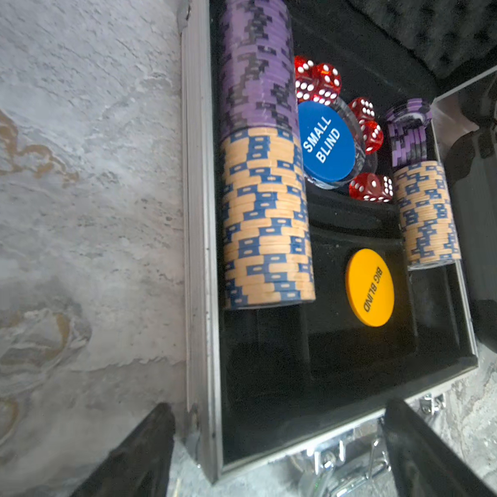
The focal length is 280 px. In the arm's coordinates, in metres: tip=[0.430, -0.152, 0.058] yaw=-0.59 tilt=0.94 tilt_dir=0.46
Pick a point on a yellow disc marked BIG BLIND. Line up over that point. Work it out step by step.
Yellow disc marked BIG BLIND: at (368, 280)
Where the gripper would land: (230, 395)
Error right in the image ~ 0.088 m
Error up in the image ~ 0.059 m
Image right, in the arm's axes = (cos(yaw), sin(yaw)) = (cos(-0.59), sin(-0.59)) = (0.831, -0.556)
Image up, in the arm's axes = (-sin(yaw), cos(yaw)) = (0.556, 0.831)
Move = error right * image right + error up * image up = 0.088 * (0.831, -0.556) + 0.059 * (0.556, 0.831) = (0.106, 0.000) m
New position = tip + move = (0.430, -0.152) + (0.106, 0.000) = (0.536, -0.152) m
Distance to move = sqrt(0.106**2 + 0.000**2) = 0.106 m
Lined up before moving (within 0.02 m)? 0.106 >= 0.02, so no
